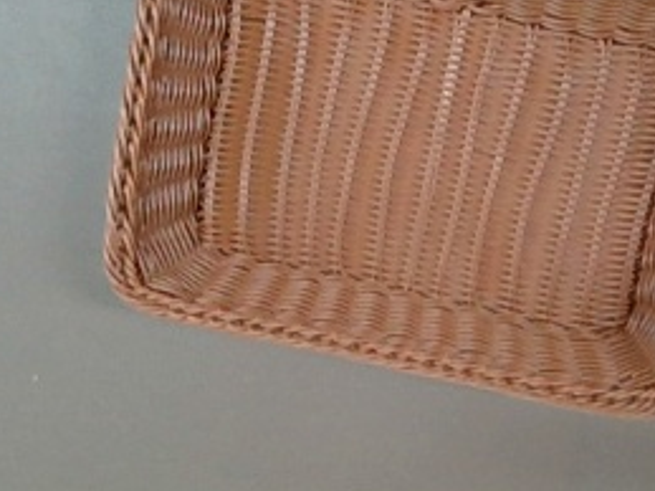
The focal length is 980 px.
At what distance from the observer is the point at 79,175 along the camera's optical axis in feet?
2.068

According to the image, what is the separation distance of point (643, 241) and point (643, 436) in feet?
0.407

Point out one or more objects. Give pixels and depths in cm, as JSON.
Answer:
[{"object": "brown wicker basket", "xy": [142, 168], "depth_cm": 56.9}]

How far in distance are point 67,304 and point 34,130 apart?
0.110 meters

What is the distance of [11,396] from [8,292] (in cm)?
6.7

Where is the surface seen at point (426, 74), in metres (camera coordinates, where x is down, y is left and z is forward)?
(-0.102, -0.060, 0.593)

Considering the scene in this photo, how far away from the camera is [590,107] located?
58.1 cm

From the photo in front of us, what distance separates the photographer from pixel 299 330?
562 millimetres

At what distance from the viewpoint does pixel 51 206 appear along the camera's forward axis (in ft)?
2.081

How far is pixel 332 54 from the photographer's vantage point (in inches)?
23.63

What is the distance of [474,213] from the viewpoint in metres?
0.597

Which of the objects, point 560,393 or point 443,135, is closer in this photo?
point 560,393

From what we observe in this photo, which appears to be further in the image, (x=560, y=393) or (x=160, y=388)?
(x=160, y=388)

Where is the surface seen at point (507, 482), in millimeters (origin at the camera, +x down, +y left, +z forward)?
(151, -115, 612)

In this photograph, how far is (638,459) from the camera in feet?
1.965

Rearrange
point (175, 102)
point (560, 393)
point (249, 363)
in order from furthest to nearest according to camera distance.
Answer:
point (249, 363) → point (175, 102) → point (560, 393)

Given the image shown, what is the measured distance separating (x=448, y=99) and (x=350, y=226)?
0.320ft

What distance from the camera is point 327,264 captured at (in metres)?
0.613
